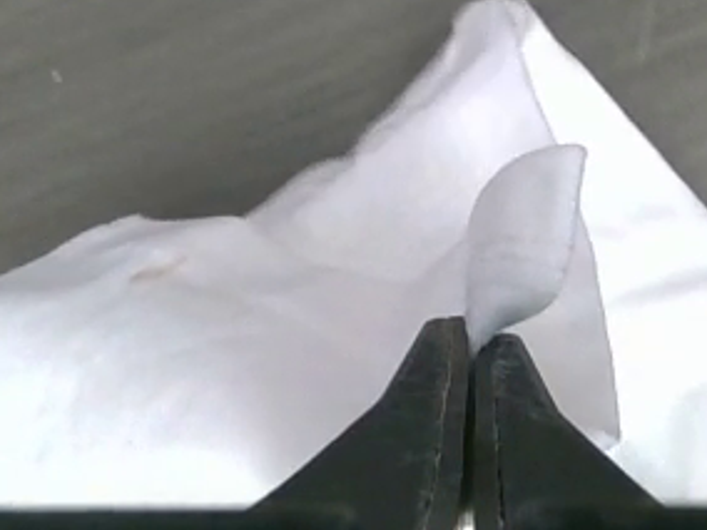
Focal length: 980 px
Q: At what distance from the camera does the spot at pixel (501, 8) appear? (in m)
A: About 0.289 meters.
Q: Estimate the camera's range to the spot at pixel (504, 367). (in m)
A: About 0.122 meters.
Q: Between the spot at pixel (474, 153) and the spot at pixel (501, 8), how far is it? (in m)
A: About 0.048 meters.
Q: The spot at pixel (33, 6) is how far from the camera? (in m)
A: About 0.330 meters.
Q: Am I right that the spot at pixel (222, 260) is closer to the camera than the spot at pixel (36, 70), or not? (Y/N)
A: Y.
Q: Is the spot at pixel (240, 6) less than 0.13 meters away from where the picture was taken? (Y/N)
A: N.
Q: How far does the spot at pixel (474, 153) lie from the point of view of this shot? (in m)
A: About 0.276 meters.
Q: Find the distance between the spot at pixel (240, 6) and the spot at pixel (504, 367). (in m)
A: About 0.223 meters.
